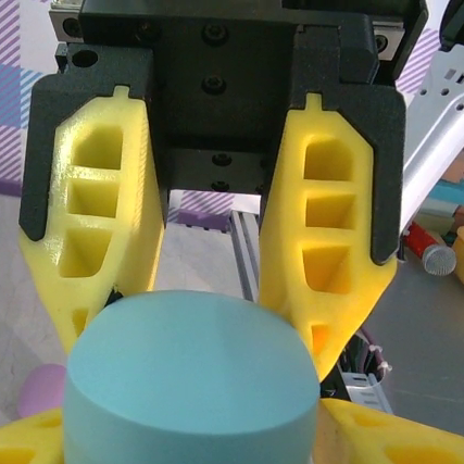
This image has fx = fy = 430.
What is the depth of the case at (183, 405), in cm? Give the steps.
Real size ~ 3.7 cm
Edge pixels: (64, 405), (315, 405)
Apparent size = 315 - 64 = 251 px
Depth = focal length * real size / apparent size = 430 * 3.7 / 251 = 6.3 cm
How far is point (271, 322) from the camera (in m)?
0.08
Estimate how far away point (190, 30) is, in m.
0.10
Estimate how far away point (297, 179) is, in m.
0.09
